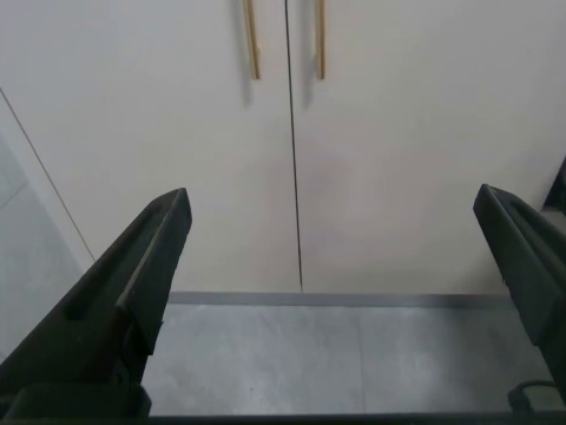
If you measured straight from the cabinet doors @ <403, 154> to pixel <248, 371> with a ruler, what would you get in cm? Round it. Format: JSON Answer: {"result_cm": 54}
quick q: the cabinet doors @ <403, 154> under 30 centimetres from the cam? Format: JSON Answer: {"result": false}
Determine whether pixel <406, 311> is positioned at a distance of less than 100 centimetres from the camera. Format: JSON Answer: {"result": true}
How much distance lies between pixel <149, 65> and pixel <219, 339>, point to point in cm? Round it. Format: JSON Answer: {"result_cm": 58}
